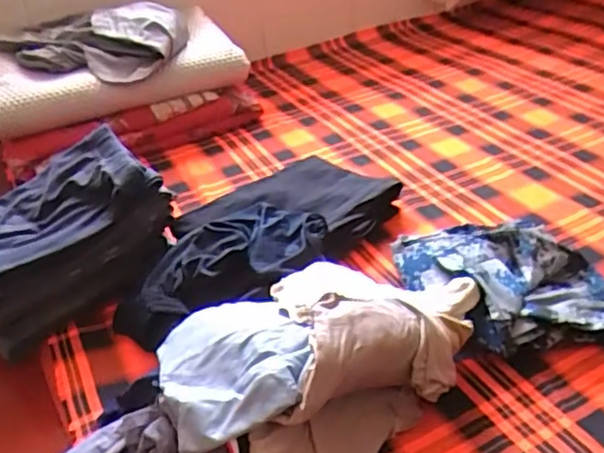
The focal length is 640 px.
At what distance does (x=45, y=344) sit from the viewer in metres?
0.894

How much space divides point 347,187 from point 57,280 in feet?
1.654

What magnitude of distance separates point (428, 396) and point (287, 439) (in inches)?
6.83

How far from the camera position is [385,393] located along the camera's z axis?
0.751 metres

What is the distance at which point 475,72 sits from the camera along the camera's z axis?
1621 mm

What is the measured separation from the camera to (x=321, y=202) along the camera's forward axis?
1.103 metres

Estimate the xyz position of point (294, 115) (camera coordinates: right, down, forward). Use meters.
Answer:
(-0.017, -0.262, 1.503)

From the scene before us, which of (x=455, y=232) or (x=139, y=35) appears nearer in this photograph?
(x=455, y=232)

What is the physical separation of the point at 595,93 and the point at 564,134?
22.4 cm

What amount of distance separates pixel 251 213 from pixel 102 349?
12.79 inches

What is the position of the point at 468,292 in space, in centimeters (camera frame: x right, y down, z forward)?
(21.7, 8.7, 83.5)

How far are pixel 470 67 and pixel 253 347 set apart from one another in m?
1.182

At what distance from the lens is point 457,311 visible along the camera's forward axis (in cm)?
82.4

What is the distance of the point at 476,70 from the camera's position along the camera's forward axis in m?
1.627

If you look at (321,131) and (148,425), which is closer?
(148,425)

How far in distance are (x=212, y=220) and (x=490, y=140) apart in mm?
609

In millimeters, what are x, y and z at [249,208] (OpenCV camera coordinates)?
(-90, -32, 1090)

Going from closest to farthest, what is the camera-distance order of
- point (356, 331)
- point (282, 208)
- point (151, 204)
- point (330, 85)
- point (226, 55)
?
point (356, 331), point (151, 204), point (282, 208), point (226, 55), point (330, 85)

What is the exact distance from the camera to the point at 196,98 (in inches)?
56.06

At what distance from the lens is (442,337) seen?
751 mm

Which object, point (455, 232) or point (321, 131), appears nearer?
point (455, 232)

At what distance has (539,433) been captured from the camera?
28.65 inches

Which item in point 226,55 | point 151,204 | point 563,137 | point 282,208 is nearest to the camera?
point 151,204
